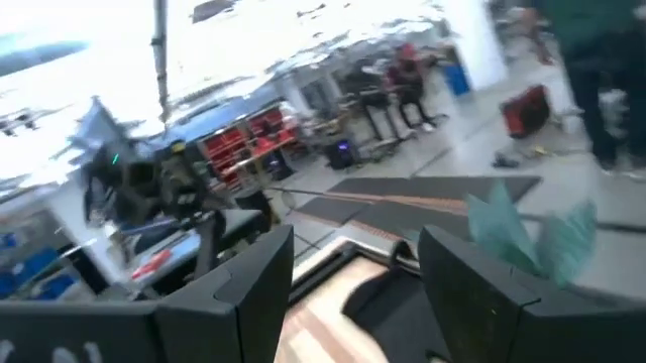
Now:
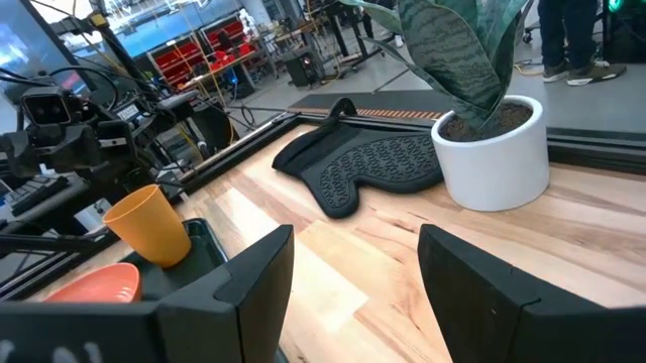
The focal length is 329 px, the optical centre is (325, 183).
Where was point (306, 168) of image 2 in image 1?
[378, 325]
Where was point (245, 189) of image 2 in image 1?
[317, 333]
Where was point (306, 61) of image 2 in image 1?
[342, 146]
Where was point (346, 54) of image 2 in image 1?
[381, 139]
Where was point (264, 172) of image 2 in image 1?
[333, 315]
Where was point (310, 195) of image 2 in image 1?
[384, 358]
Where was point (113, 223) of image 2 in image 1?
out of view
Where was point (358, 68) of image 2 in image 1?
[393, 152]
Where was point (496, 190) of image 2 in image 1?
out of view
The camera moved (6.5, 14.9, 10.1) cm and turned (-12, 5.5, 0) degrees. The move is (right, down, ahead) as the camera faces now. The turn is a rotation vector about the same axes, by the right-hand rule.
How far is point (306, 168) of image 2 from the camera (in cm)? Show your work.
In image 1: (378, 325)
Lens distortion: small
Corrected for the turn = (378, 325) rotated by (12, -5.5, 0) degrees = (344, 248)
Parallax in y = 248 - 168 = 80 px
Pixels from centre = 248 - 183 = 65 px
Depth = (focal length * move down - pixels from centre * move ahead) / parallax = (329 * 14.9 - 65 * 10.1) / 80 = (4902.1 - 656.5) / 80 = 4245.6 / 80 = 53.1 cm
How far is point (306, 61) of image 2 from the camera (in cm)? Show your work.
In image 1: (342, 146)
Lens distortion: small
Corrected for the turn = (342, 146) rotated by (12, -5.5, 0) degrees = (310, 73)
Parallax in y = 73 - 61 = 12 px
Pixels from centre = 73 - 183 = -110 px
Depth = (focal length * move down - pixels from centre * move ahead) / parallax = (329 * 14.9 - (-110) * 10.1) / 12 = (4902.1 - (-1111)) / 12 = 6013.1 / 12 = 501.1 cm
